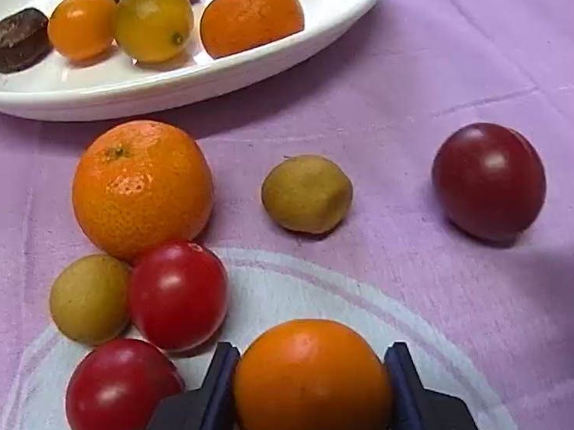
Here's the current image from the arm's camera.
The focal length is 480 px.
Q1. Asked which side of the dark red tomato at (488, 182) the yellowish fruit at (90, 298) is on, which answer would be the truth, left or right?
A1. left

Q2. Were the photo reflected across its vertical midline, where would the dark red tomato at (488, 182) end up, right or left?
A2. left

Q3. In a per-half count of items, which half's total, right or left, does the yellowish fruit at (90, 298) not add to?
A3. right

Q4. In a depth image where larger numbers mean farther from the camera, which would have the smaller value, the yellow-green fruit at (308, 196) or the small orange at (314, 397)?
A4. the small orange

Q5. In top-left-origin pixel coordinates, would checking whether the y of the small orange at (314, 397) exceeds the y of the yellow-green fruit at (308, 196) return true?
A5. yes

